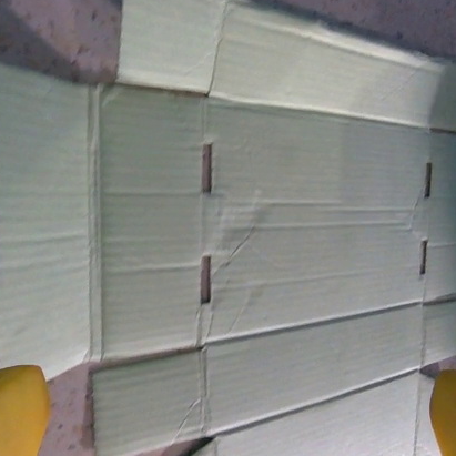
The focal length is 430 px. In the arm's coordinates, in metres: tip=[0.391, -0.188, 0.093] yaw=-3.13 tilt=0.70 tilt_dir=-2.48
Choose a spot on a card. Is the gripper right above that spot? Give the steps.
Card: at (254, 256)
Spot straight below the gripper: (118, 313)
Offset right in the picture ≈ 0.061 m
Offset up in the picture ≈ 0.017 m
Picture right, in the arm's axes = (cos(yaw), sin(yaw)) = (cos(-3.13), sin(-3.13)) = (-1.000, -0.012)
Picture up, in the arm's axes = (-sin(yaw), cos(yaw)) = (0.012, -1.000)
Move = offset right × picture right + offset up × picture up = 0.061 × (-1.000, -0.012) + 0.017 × (0.012, -1.000) = (-0.061, -0.018) m
New position = tip + move = (0.391, -0.188) + (-0.061, -0.018) = (0.330, -0.206) m
Distance to move = √((-0.061)² + (-0.018)²) = 0.064 m
Lined up (within 0.02 m)? 0.064 ≥ 0.02, so no
